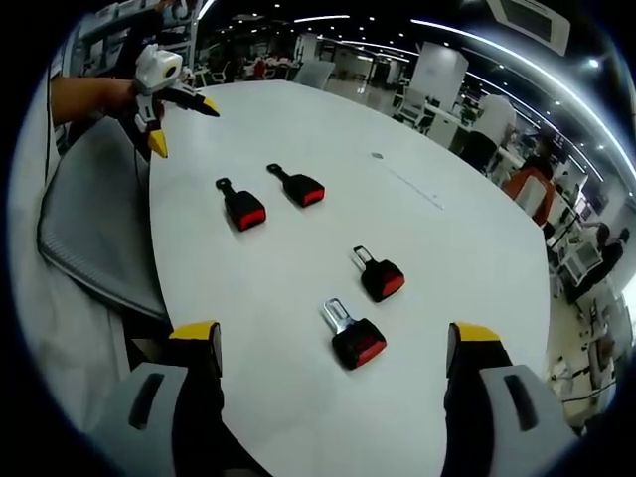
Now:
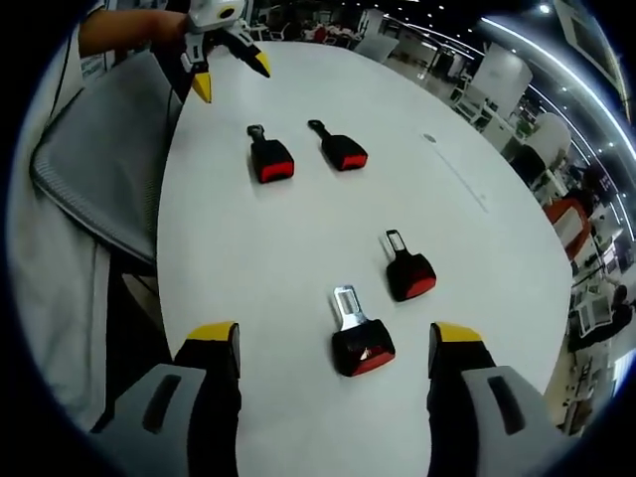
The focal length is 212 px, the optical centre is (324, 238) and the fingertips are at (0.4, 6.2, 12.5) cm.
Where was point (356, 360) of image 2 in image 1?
[356, 355]
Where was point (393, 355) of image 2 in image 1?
[384, 343]
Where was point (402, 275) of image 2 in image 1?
[375, 280]
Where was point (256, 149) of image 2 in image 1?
[229, 202]
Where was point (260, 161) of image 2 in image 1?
[236, 212]
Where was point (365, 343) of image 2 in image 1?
[359, 339]
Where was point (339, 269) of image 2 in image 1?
[320, 287]
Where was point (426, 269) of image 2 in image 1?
[394, 271]
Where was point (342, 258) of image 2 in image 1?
[322, 278]
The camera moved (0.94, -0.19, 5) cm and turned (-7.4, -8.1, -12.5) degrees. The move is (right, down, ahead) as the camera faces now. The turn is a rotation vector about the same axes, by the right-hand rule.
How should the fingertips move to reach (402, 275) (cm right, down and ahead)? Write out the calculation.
In image 1: (375, 280)
Lens distortion: small
With the camera's turn undone = (375, 280) rotated by (7.4, 8.1, 12.5) degrees = (399, 267)
Parallax in y = 267 − 275 = -8 px, too small to triangulate
Estimated depth ≈ 21.7 cm
Right of the camera ≈ 8.5 cm
Down from the camera ≈ 4.1 cm
Offset = (right, down, depth) − fingertips = (8.5, 4.1, 21.7) − (0.4, 6.2, 12.5) = (8.1, -2.1, 9.2) cm
Would the fingertips close on that exact spot? no
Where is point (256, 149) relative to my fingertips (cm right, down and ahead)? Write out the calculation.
In image 1: (229, 202)
Lens distortion: small
With the camera's turn undone = (229, 202) rotated by (7.4, 8.1, 12.5) degrees = (273, 159)
Parallax in x = 273 − 256 = 17 px
Pixels from centre = 273 − 324 = -51 px
Depth = (focal length × move right − pixels from centre × move ahead) ÷ parallax = (212 × 0.94 − (-51) × 5) ÷ 17 = (199.28 − (-255)) ÷ 17 = 454.28 ÷ 17 = 26.7 cm
Right of the camera ≈ -9.5 cm
Down from the camera ≈ -12.4 cm
Offset = (right, down, depth) − fingertips = (-9.5, -12.4, 26.7) − (0.4, 6.2, 12.5) = (-9.9, -18.6, 14.2) cm
Would the fingertips close on that exact spot? no
